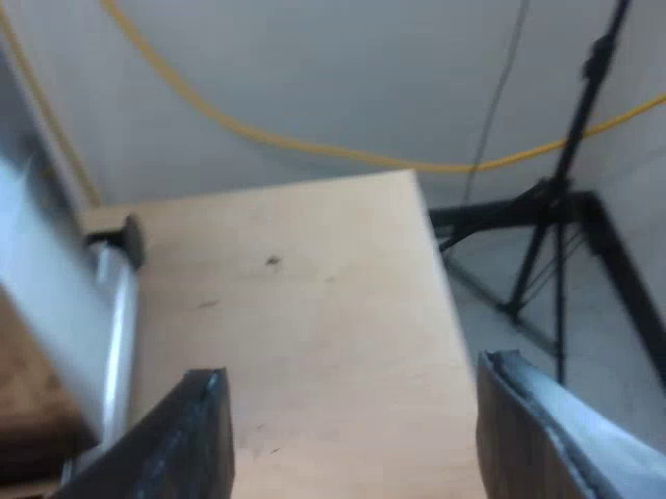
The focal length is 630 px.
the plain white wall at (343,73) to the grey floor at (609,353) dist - 83.6 cm
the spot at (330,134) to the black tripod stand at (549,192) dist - 42.8 cm
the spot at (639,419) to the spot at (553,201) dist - 51.7 cm
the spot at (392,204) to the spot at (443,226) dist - 91.4 cm
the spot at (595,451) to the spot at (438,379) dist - 46.3 cm
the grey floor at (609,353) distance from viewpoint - 140.3 cm
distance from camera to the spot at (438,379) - 53.7 cm
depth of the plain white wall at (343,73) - 114.2 cm
